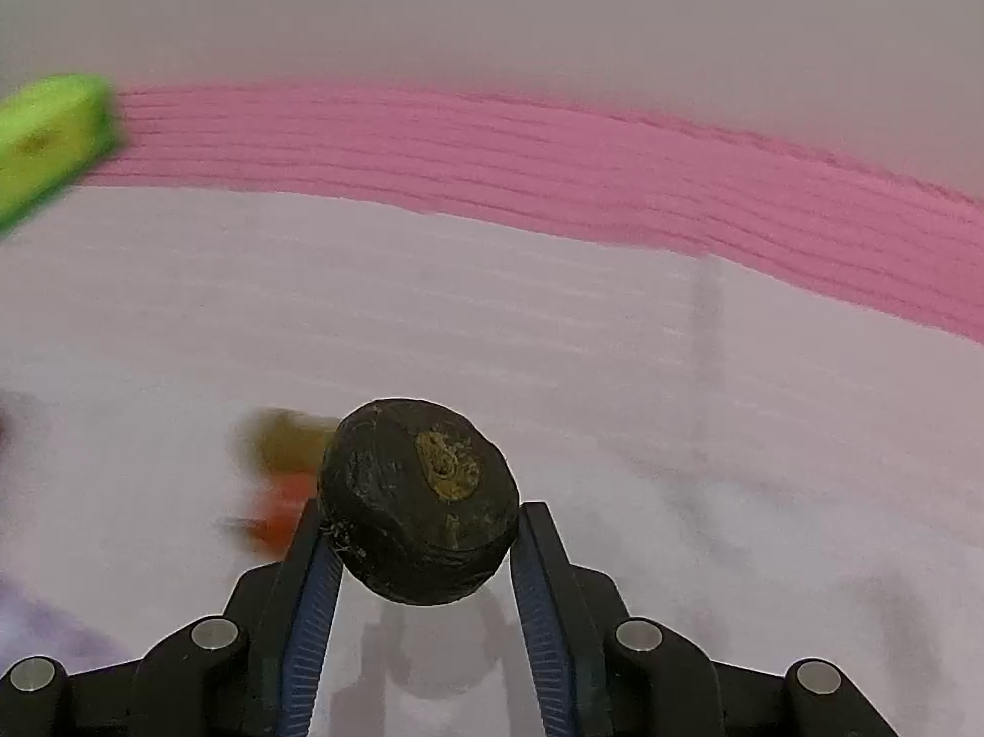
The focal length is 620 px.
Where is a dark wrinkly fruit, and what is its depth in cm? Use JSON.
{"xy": [416, 502], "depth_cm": 10.6}
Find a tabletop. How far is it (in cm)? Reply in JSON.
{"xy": [722, 482], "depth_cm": 19.8}
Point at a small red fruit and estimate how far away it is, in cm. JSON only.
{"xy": [276, 517], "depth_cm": 17.6}
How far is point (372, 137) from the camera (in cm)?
37.4
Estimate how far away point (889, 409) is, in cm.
21.1
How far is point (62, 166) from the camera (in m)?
0.375
